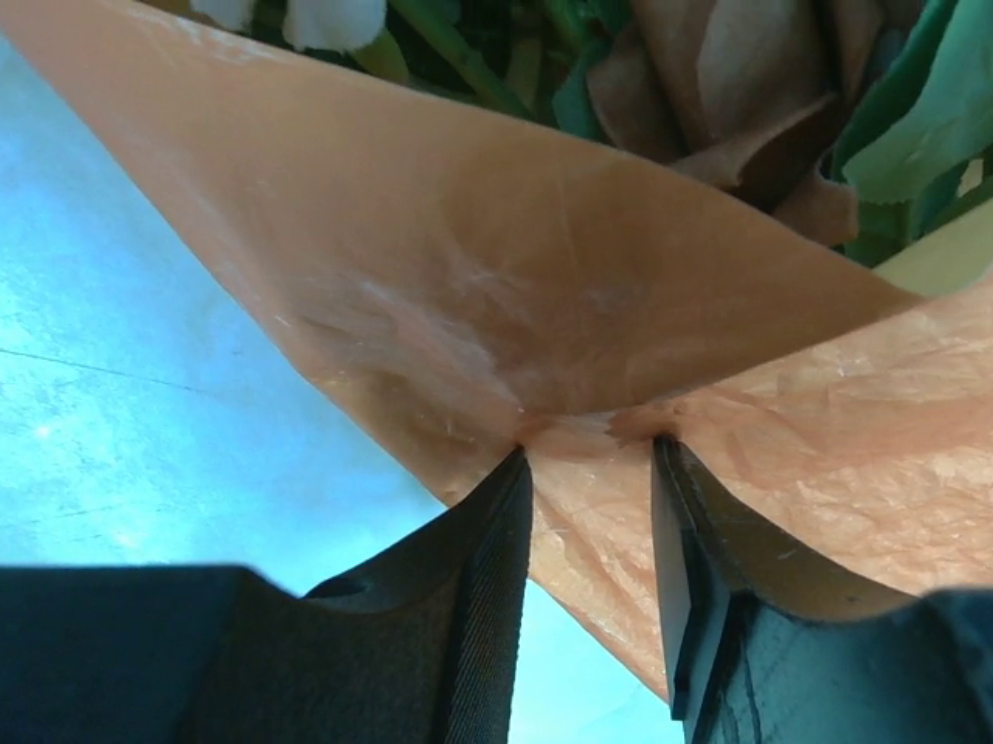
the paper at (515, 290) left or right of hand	left
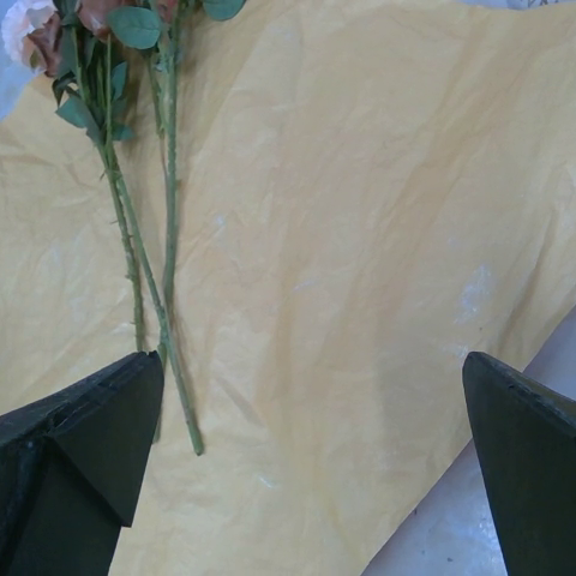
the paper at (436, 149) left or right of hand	right
